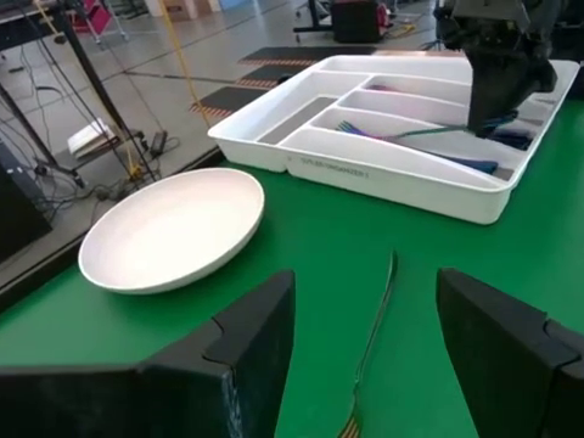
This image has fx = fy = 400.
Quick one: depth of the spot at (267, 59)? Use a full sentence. The z-distance from the camera to the spot at (267, 59) is 4.001 meters.
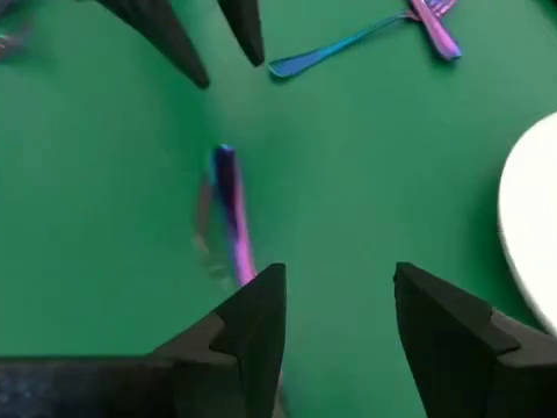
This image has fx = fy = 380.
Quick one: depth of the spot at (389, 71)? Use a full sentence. The z-distance from the camera to the spot at (389, 71) is 0.285 meters.
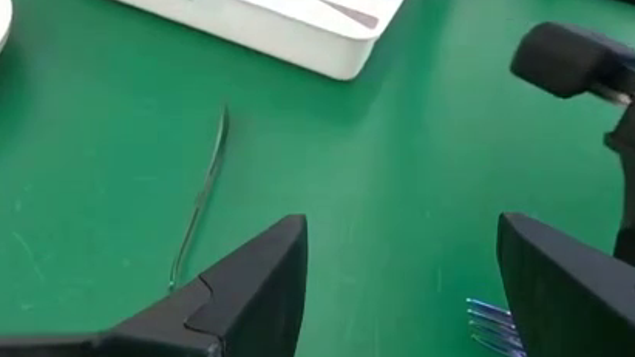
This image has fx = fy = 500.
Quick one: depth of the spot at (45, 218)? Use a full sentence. The z-distance from the camera to the spot at (45, 218) is 0.260 meters.
